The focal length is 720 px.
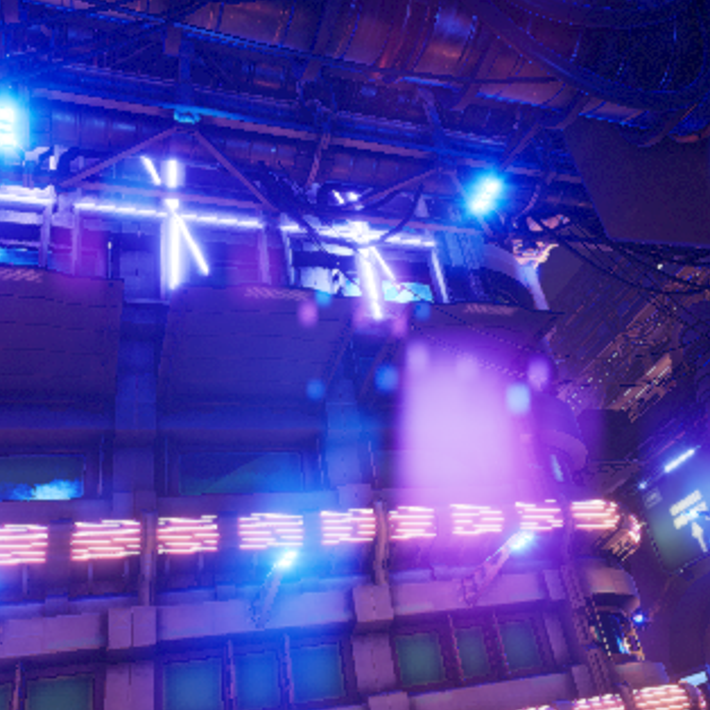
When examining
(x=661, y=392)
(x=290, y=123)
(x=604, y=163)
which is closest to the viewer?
(x=604, y=163)

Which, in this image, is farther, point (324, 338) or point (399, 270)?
point (399, 270)

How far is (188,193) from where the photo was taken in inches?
563

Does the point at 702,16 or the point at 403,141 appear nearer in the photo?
the point at 702,16

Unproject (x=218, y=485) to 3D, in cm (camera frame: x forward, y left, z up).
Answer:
(1762, 318, -307)

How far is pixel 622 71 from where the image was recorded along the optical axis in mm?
8933

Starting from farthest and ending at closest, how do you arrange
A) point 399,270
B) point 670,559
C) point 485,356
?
point 670,559 → point 399,270 → point 485,356

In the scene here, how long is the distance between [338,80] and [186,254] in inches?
262

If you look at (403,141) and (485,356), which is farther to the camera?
(485,356)

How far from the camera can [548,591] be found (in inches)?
693

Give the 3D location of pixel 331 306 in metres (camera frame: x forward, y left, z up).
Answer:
(15.65, 0.45, 1.07)

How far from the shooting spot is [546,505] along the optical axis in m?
18.5

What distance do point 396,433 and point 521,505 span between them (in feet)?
12.2

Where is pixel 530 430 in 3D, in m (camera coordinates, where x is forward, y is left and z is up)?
(20.03, -4.98, -2.10)

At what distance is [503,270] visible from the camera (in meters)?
24.2

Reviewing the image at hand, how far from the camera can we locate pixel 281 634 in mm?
15659

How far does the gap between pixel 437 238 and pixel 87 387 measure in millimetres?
12199

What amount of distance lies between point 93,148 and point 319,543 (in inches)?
368

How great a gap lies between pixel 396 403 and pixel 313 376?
8.62 feet

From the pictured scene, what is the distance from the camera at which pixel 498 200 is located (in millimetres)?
15817

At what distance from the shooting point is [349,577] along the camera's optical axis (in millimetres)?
16801

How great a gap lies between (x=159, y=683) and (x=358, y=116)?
12.4 m

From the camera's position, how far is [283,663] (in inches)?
610
